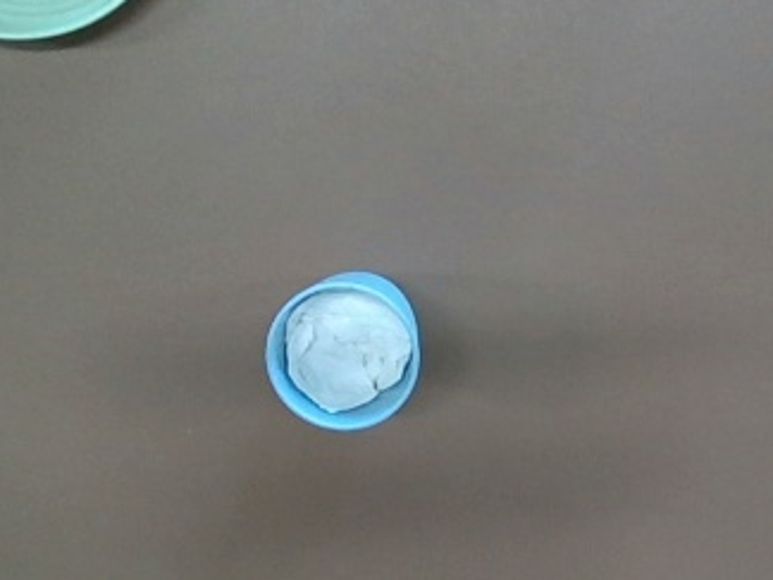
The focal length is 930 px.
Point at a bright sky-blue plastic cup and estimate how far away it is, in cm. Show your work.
Location: (351, 280)
Endpoints: (275, 389), (416, 319)
Size in the image = sqrt((416 - 275)**2 + (389 - 319)**2) = 157 px
Physical size ~ 8.4 cm
Distance from the camera = focal length * physical size / size in the image = 930 * 8.4 / 157 = 49.8 cm
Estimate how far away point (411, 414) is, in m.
0.592
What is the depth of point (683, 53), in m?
0.543
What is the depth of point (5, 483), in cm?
59.5
